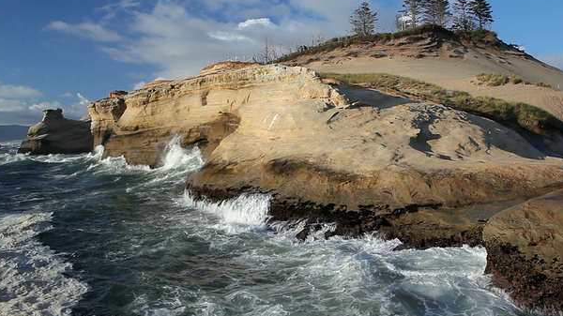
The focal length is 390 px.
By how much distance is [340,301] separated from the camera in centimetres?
476

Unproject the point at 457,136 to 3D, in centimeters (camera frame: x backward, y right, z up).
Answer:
(-917, 412, 51)

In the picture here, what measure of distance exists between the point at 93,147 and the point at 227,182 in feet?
55.9

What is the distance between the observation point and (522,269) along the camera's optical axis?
4638 mm

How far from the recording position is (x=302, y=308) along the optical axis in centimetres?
465

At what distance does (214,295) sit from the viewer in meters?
5.08

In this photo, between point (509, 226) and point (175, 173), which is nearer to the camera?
point (509, 226)

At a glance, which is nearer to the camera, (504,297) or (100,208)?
(504,297)

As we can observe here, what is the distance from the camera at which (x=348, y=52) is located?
128 feet

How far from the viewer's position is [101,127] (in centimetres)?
2119

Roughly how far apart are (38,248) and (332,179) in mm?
5631

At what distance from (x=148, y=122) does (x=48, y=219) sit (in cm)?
864

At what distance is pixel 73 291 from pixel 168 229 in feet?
9.50

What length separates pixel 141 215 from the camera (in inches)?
367

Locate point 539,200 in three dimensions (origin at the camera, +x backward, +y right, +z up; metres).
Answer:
(-4.93, 3.23, -0.53)

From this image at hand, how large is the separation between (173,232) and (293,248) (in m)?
2.69

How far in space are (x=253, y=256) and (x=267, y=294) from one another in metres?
1.45

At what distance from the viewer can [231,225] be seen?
320 inches

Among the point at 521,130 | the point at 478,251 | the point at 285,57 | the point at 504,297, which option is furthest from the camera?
the point at 285,57

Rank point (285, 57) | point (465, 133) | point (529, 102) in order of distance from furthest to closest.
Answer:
point (285, 57) → point (529, 102) → point (465, 133)

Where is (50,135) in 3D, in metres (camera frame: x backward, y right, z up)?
(-24.94, -15.02, 1.46)

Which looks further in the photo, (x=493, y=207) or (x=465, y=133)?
(x=465, y=133)

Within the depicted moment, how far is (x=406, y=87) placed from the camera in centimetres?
2133
